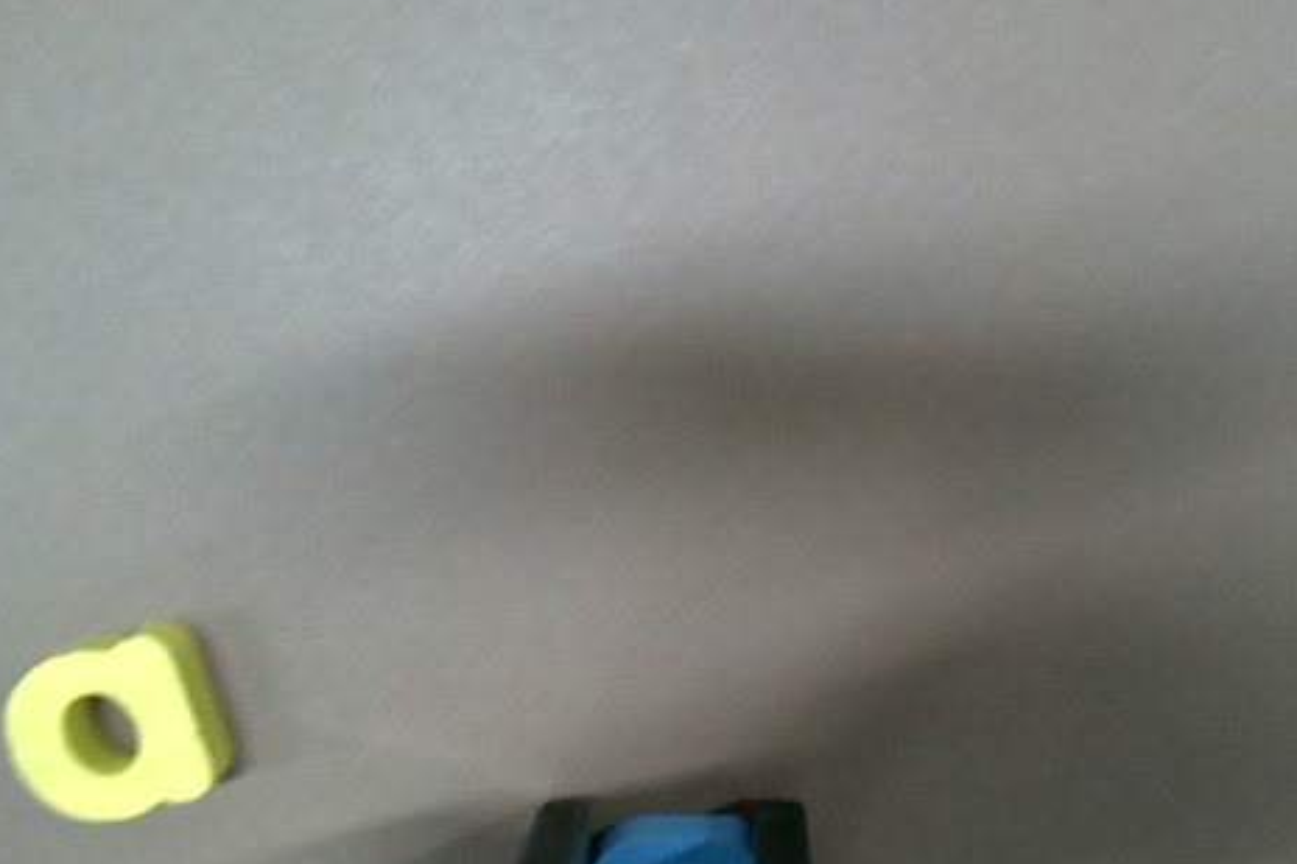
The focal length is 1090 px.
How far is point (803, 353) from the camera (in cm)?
14.9
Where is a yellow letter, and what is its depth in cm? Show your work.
Location: (152, 675)
Edge pixels: (13, 757), (215, 699)
Size in pixels = √((215 − 13)² + (757 − 699)²) = 210 px
Actual size ≈ 2.7 cm
Distance = focal length × actual size ÷ size in pixels = 1090 × 2.7 ÷ 210 = 14.0 cm
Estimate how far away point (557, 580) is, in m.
0.15
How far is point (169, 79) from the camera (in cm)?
14.2
